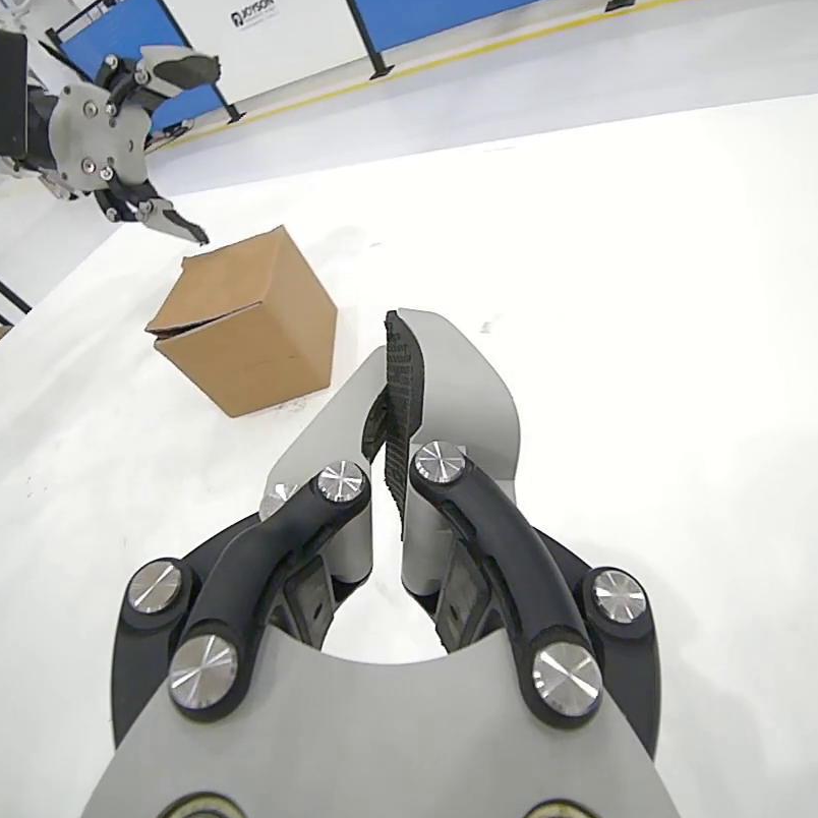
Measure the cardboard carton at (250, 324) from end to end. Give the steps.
True size ≈ 11.6 cm
Opposite edges: (163, 354), (330, 298)
Size in pixels = √((330 − 163)² + (354 − 298)²) = 176 px
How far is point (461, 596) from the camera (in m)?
0.08
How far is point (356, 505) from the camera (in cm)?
8.2
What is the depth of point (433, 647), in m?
0.20
